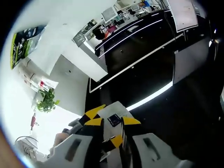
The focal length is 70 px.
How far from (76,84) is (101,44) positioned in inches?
179.44

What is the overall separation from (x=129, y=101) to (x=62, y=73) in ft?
9.535

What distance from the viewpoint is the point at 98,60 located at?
311.9 centimetres

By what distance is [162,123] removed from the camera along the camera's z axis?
1493mm

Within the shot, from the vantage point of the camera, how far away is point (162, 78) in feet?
6.579

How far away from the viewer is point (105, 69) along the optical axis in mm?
3370

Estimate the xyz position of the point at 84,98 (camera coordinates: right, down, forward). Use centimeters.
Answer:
(-134.9, 67.3, 323.3)

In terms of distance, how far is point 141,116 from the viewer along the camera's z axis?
1.974m

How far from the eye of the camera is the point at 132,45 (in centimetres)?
354.9

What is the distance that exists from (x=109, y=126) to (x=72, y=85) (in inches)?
130.43

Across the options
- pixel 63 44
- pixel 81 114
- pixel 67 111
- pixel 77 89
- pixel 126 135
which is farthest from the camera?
pixel 77 89

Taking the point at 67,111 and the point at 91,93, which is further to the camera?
the point at 91,93

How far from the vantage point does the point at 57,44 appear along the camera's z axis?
39.1 cm

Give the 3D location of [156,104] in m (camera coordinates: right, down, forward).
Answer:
(1.256, 0.610, 1.861)

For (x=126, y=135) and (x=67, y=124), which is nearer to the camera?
(x=126, y=135)

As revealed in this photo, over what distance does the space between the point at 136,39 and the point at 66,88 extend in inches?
171.33

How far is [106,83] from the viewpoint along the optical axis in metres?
3.296
